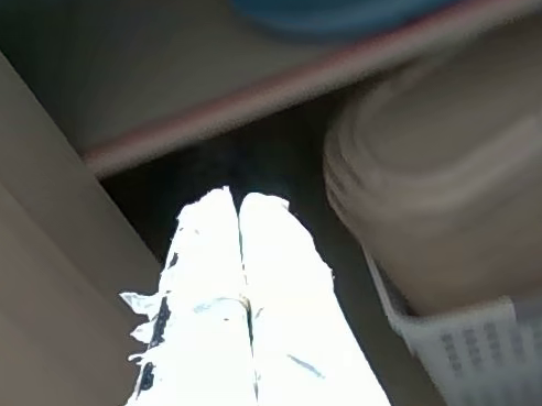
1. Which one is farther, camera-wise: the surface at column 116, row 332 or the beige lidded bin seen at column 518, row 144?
The beige lidded bin seen at column 518, row 144 lies farther out.
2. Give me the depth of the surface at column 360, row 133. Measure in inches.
Maybe 21.1 inches.
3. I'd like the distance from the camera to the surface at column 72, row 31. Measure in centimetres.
Approximately 59.4 centimetres.
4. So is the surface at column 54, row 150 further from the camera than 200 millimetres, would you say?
Yes.
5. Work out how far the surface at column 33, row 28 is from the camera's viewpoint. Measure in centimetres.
62.2 centimetres or so.
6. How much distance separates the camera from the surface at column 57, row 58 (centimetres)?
56.9 centimetres or so.
